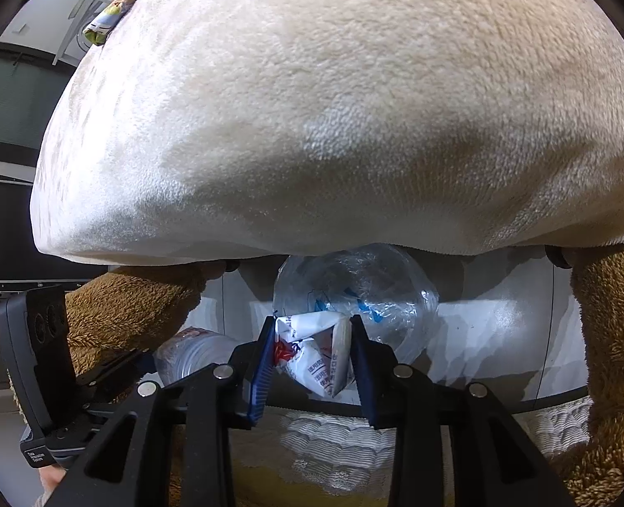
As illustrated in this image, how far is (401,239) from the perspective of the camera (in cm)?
13.7

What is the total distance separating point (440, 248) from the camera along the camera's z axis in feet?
0.488

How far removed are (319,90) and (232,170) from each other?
0.036m

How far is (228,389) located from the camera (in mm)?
69

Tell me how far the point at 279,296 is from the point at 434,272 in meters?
0.285

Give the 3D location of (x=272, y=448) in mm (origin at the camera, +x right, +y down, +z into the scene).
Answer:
(-59, 293, 301)

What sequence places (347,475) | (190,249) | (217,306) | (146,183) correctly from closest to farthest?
1. (146,183)
2. (190,249)
3. (347,475)
4. (217,306)

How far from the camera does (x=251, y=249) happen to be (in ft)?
0.592

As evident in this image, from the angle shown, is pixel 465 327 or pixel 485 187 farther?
pixel 465 327

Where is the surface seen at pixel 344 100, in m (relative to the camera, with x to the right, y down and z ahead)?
(0.008, -0.036, 0.052)

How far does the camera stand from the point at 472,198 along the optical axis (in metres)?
0.076

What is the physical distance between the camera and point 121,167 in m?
0.089

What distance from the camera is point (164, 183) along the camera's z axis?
83mm

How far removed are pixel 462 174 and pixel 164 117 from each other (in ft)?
0.324

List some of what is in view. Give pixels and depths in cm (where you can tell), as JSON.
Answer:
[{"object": "snack wrapper", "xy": [108, 14]}, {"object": "crumpled white wrapper", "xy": [313, 352], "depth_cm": 9.6}]

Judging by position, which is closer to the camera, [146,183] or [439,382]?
[146,183]

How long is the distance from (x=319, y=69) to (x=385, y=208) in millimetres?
57

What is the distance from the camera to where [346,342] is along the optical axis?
3.81 inches
